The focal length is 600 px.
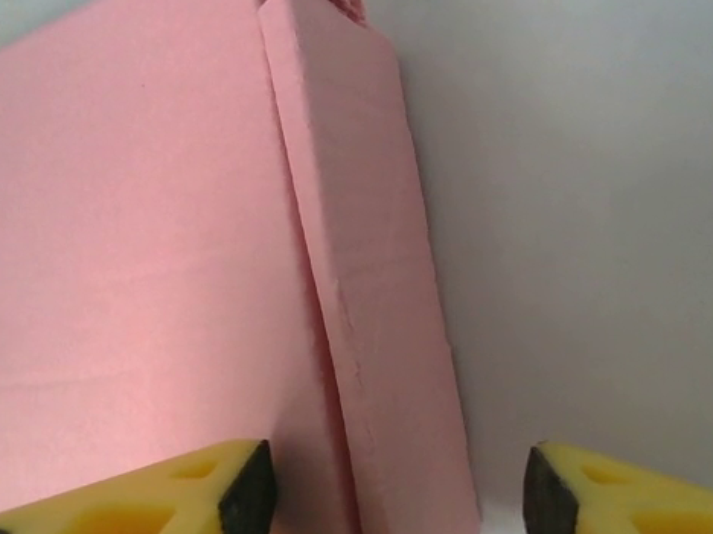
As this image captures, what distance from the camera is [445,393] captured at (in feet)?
0.38

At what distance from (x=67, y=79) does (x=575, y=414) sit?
11.4 cm

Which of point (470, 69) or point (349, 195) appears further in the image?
point (470, 69)

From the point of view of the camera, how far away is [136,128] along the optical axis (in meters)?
0.10

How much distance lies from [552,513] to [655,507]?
0.63 inches

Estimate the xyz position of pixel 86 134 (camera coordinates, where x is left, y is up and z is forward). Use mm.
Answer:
(49, 24, 110)

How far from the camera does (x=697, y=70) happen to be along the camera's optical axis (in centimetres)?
9.8

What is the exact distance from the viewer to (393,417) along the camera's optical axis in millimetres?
94

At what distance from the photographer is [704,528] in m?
0.07

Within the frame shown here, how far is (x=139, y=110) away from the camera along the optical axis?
4.04 inches

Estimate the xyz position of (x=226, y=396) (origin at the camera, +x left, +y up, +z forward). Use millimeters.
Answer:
(20, -20, 96)

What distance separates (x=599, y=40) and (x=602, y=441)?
74mm

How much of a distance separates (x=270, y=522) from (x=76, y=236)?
6.2 centimetres

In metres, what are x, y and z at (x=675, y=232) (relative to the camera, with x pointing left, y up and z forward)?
(-0.056, 0.006, 0.101)

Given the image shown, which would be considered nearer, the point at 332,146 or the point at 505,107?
the point at 332,146

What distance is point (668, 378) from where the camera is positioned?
10.4cm

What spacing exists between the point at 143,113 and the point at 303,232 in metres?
0.04

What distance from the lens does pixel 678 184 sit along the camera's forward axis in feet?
0.33

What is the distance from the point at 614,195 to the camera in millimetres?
106

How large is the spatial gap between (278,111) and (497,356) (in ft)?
0.21
